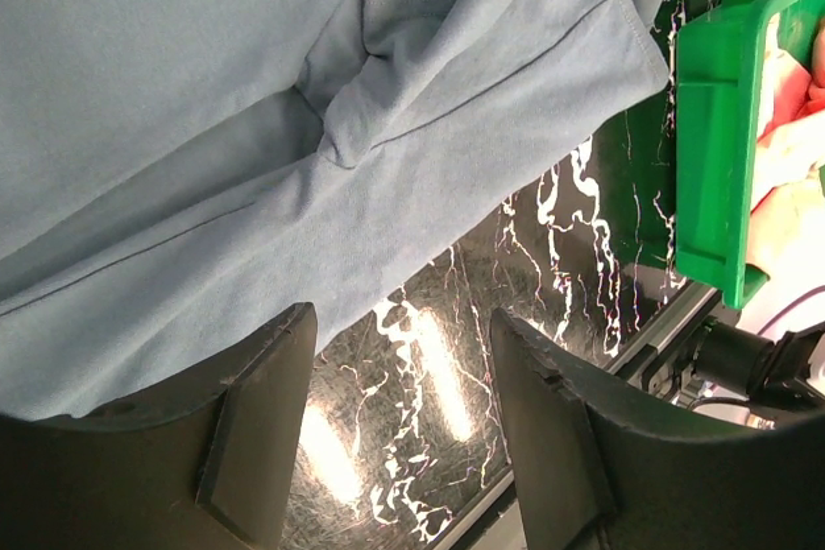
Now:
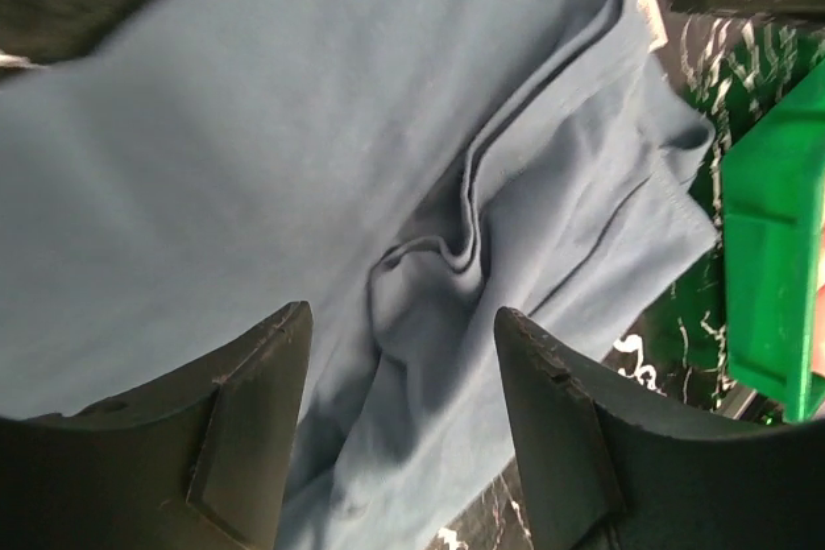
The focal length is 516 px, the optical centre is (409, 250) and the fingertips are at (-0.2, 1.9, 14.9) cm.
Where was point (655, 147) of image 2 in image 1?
out of view
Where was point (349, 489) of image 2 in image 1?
[338, 133]
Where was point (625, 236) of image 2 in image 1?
[589, 43]
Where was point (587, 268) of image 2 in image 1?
[554, 54]
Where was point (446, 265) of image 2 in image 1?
out of view
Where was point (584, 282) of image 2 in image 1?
[551, 70]
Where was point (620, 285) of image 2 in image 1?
[582, 89]
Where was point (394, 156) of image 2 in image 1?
out of view
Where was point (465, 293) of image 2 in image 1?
out of view
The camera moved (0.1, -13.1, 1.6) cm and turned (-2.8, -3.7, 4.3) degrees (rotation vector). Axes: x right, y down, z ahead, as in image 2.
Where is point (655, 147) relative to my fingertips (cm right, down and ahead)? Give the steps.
In image 1: out of view, so can't triangulate
Estimated depth ≈ 25.9 cm
Right of the camera ≈ 12.5 cm
Down from the camera ≈ -5.2 cm
From the fingertips = (right, down, depth) - fingertips = (12.5, -5.2, 25.9) - (-0.2, 1.9, 14.9) = (12.7, -7.1, 11.0) cm
Would closing now pinch that exact spot? no
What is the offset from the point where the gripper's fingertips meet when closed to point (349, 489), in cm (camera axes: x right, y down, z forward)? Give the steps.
In image 1: (338, 133)
Lens distortion: small
Without the rotation = (338, 133) rotated by (2.8, 3.7, -4.3) degrees = (361, 112)
Shift in y = 112 - 489 = -377 px
Pixels from centre = 112 - 250 = -138 px
Depth = (focal length × move down - pixels from centre × move ahead) / shift = (516 × (-13.1) - (-138) × 1.6) / (-377) = (-6759.6 - (-220.8)) / (-377) = -6538.8 / (-377) = 17.3 cm
Right of the camera = (x - centre x) × depth / focal length = (349 - 409) × 17.3 / 516 = -2.0 cm
Down from the camera = (y - centre y) × depth / focal length = (489 - 250) × 17.3 / 516 = 8.0 cm
From the fingertips = (right, down, depth) - fingertips = (-2.0, 8.0, 17.3) - (-0.2, 1.9, 14.9) = (-1.8, 6.1, 2.4) cm
Would closing now pinch that exact spot? no
